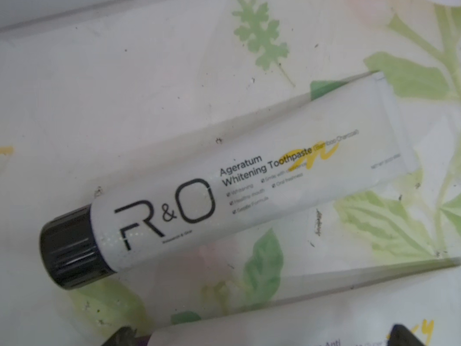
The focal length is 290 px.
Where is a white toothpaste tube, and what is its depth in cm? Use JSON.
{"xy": [336, 146], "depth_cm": 12.5}
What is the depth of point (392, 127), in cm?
13.3
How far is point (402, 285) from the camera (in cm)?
13.7
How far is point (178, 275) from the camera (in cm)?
13.2
